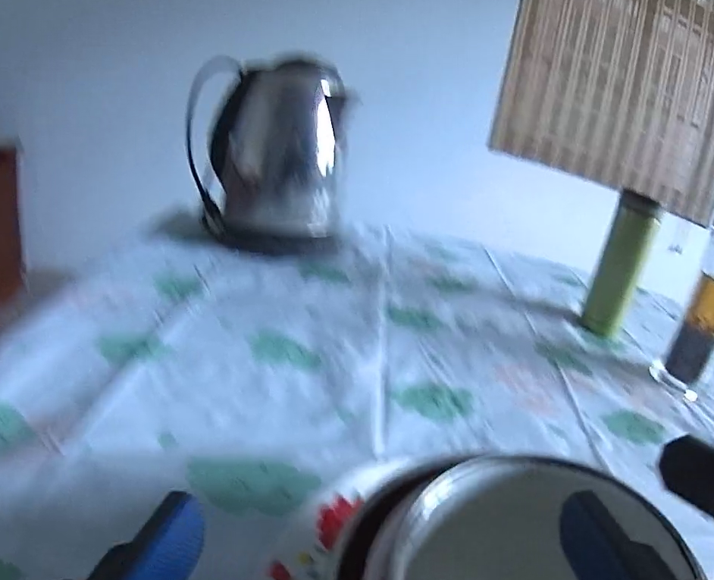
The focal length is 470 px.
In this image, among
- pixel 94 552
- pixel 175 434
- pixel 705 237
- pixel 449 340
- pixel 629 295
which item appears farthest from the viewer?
pixel 705 237

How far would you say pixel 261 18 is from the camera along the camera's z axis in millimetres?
1569

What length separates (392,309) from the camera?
46.8 centimetres

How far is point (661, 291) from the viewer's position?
188.0cm

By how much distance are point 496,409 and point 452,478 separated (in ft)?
0.712

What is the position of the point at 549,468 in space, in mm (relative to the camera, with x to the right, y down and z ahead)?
(68, 61, 143)

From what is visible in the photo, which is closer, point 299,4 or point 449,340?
point 449,340

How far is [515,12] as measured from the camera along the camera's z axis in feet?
4.969

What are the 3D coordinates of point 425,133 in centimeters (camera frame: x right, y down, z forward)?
(25.8, -61.6, 172.9)

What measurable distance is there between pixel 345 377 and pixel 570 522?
252mm

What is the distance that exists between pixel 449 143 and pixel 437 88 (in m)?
0.228

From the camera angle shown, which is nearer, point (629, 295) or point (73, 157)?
point (629, 295)

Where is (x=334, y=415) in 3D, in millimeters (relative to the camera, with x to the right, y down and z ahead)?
(-15, 82, 299)

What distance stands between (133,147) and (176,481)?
6.347 ft

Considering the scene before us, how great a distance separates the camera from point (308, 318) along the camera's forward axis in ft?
1.374

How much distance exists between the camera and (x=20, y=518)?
16.9cm

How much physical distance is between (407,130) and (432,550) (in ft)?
5.763

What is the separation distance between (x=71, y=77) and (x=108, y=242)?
82.1 cm

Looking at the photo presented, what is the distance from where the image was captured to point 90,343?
1.064 ft

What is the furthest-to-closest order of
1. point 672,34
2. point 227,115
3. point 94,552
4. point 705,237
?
1. point 705,237
2. point 672,34
3. point 227,115
4. point 94,552

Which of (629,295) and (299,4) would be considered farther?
(299,4)

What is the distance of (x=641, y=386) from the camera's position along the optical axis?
1.368 feet

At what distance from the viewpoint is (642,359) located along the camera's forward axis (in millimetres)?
482
